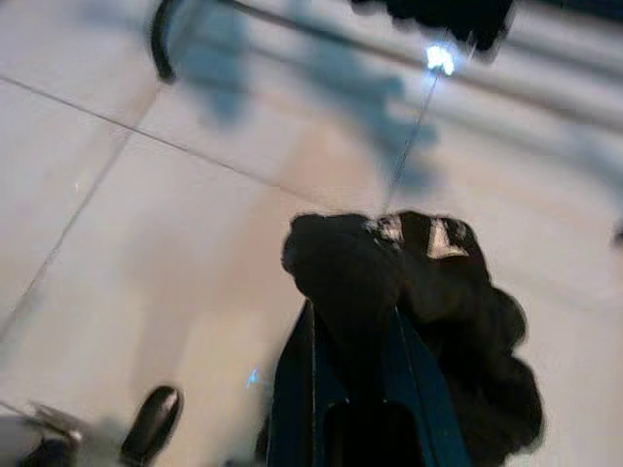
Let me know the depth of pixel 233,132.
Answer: 831 millimeters
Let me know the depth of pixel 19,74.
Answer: 895 millimeters
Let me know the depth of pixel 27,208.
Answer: 800 millimeters
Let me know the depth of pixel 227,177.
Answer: 800 millimeters
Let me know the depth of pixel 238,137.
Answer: 826 millimeters
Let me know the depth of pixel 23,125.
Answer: 860 millimeters
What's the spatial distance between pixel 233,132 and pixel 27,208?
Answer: 445 millimeters
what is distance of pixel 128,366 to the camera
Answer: 662 millimeters
